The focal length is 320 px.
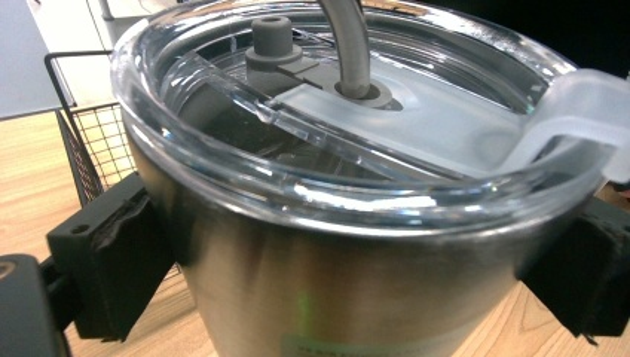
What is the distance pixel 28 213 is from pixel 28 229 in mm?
22

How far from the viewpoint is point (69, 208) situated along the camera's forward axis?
0.28 metres

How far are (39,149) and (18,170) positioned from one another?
3.7cm

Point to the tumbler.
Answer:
[335, 290]

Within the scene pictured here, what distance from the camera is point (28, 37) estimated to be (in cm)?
128.9

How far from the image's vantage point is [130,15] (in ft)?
5.34

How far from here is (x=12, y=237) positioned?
0.836 feet

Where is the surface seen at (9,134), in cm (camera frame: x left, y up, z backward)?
(34.4, 5.0, -36.0)

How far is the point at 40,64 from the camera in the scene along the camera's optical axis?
4.457 feet

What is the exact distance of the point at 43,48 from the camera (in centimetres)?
133.6

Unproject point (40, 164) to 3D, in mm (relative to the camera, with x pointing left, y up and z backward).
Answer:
(279, 15, -325)

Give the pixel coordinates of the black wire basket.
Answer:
(80, 142)

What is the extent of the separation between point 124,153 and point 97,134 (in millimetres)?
61

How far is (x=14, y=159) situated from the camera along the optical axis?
32.7 centimetres

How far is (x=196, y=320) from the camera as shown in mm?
215

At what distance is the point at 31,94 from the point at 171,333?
170.9 cm
